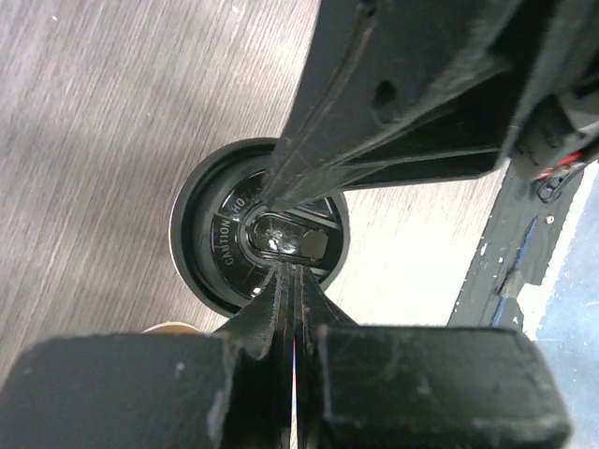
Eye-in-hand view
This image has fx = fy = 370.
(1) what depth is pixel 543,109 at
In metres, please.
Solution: Close to 0.074 metres.
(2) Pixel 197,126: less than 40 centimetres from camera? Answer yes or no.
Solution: yes
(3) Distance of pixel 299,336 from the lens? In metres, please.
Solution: Estimated at 0.078 metres.
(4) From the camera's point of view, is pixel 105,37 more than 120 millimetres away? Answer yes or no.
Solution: yes
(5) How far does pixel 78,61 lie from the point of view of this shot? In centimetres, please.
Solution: Somewhere near 21.7 centimetres.
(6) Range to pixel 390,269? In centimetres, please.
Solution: I'd estimate 32.3 centimetres.
